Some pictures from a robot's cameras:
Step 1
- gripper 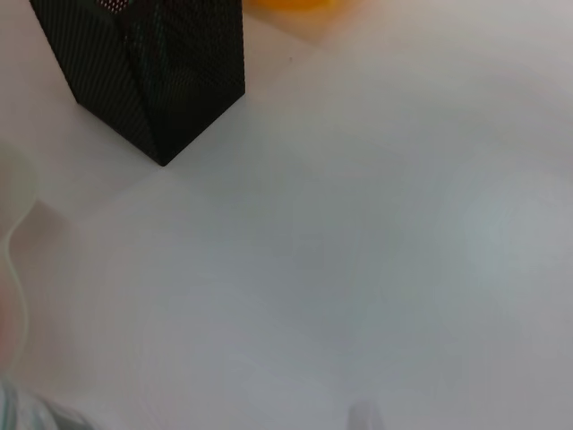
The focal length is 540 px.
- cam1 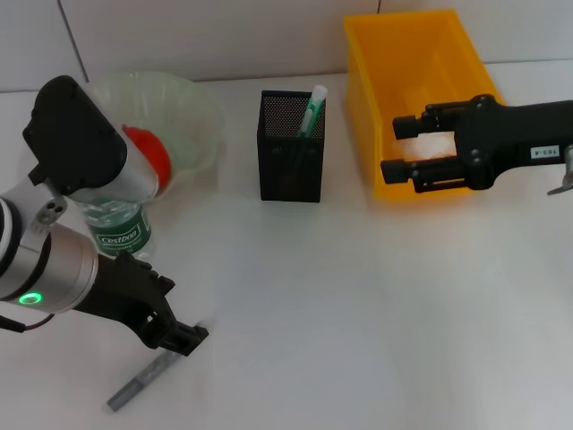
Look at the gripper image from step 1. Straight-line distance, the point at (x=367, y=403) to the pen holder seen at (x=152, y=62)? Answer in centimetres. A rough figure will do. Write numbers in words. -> eighteen centimetres
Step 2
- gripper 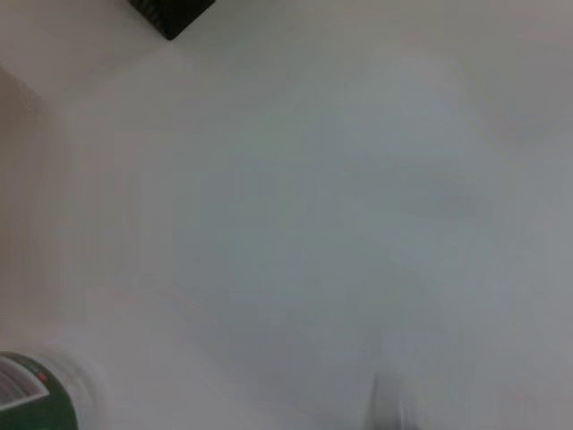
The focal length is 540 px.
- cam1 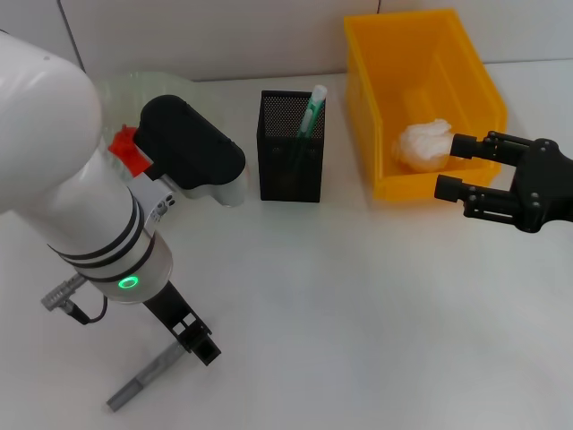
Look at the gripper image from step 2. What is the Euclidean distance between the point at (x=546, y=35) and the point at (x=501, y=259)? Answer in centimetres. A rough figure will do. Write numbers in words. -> ten centimetres
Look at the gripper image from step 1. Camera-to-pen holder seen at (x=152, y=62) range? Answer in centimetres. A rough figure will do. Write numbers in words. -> twenty-four centimetres
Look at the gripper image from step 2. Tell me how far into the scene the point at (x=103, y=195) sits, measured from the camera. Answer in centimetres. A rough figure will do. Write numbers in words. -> twenty-two centimetres
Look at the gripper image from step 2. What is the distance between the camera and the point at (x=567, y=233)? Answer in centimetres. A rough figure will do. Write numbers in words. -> twenty-one centimetres
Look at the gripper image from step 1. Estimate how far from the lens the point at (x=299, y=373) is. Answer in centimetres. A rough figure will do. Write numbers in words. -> twenty-five centimetres
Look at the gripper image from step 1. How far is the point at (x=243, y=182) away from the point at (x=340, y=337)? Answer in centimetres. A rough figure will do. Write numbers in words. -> ten centimetres
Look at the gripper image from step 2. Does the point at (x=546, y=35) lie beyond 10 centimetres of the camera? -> yes
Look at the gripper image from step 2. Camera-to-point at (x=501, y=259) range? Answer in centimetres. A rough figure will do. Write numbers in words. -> twenty-one centimetres
